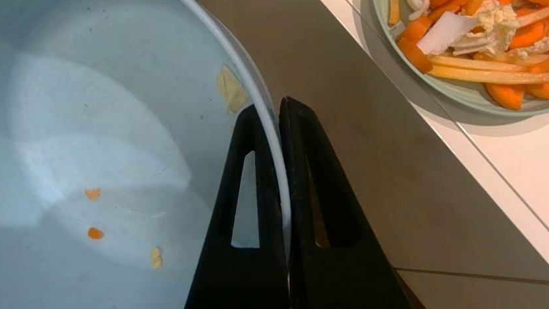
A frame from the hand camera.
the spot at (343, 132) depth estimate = 0.48 m
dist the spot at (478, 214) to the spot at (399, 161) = 0.08 m
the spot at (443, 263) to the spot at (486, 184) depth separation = 0.14 m
